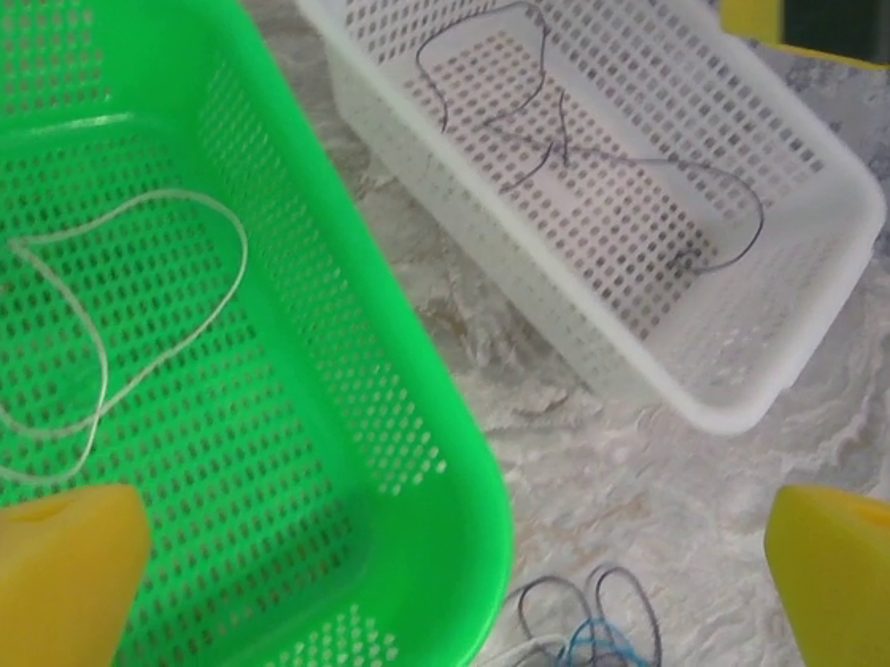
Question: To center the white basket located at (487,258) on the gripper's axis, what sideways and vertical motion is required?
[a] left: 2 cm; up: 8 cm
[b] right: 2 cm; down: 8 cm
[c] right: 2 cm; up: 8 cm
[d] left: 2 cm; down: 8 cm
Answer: [b] right: 2 cm; down: 8 cm

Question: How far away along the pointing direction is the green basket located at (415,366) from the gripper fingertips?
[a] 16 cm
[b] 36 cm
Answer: [a] 16 cm

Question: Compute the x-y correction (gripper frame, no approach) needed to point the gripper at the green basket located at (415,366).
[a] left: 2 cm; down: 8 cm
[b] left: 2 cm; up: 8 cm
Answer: [a] left: 2 cm; down: 8 cm

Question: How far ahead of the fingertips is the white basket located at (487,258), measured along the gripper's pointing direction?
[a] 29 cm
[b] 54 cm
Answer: [a] 29 cm

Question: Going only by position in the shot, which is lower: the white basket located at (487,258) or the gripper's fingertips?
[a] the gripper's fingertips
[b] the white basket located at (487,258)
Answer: [a] the gripper's fingertips

